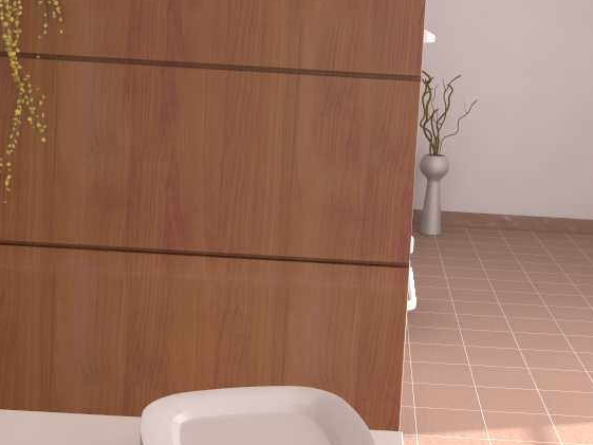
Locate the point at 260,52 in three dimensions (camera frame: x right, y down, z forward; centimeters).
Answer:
(-7, -35, 195)

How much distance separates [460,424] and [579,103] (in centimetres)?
390

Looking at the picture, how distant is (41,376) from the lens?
2.12 meters

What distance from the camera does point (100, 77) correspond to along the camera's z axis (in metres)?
1.99

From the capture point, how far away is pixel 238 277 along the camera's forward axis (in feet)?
6.70

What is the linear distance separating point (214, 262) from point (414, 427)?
140 centimetres

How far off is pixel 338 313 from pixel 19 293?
0.69 m

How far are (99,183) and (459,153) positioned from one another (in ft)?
16.0

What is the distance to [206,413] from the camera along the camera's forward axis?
1.05 metres

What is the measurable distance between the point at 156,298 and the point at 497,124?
4.89 metres

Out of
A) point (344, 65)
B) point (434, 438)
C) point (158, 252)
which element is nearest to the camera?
point (344, 65)

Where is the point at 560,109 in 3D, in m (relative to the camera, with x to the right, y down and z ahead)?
(1.88, -0.80, 6.50)

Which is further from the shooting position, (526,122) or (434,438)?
(526,122)

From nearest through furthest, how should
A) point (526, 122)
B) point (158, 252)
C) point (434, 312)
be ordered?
point (158, 252) → point (434, 312) → point (526, 122)

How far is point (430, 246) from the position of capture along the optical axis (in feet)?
19.6

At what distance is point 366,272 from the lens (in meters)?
2.01

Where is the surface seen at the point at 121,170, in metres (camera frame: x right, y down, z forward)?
(-0.37, -0.11, 2.02)

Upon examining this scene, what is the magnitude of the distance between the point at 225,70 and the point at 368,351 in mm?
674

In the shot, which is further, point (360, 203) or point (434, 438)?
point (434, 438)

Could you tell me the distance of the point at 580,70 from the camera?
21.1 ft

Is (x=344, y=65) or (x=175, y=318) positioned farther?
(x=175, y=318)

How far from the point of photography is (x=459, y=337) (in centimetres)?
415

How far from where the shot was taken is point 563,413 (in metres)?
3.32
